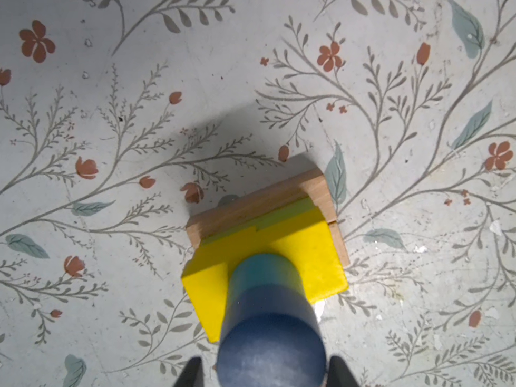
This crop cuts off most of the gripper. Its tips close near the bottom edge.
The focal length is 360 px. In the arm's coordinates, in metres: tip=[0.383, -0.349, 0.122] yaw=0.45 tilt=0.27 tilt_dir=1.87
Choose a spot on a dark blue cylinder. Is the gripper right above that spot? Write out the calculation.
Dark blue cylinder: at (269, 368)
Going straight down, the gripper lands at: (261, 379)
Error right in the image ≈ 0.003 m
Error up in the image ≈ 0.003 m
Image right, in the arm's axes = (cos(yaw), sin(yaw)) = (cos(0.45), sin(0.45)) = (0.900, 0.435)
Image up, in the arm's axes = (-sin(yaw), cos(yaw)) = (-0.435, 0.900)
Move = error right × image right + error up × image up = 0.003 × (0.900, 0.435) + 0.003 × (-0.435, 0.900) = (0.001, 0.004) m
Target = tip + move = (0.383, -0.349) + (0.001, 0.004) = (0.384, -0.345) m
Length of the move = √(0.001² + 0.004²) = 0.004 m
Lined up (within 0.02 m)? 0.004 < 0.02, so yes
